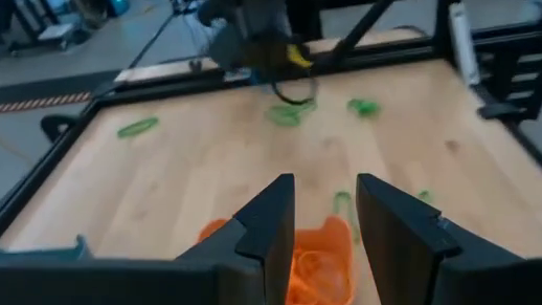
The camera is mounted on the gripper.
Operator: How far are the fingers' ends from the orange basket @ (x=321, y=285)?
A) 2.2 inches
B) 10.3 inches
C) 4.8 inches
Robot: B
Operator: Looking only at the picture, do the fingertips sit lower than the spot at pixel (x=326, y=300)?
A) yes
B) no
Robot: B
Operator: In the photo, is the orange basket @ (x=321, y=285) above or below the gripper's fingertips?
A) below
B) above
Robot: A
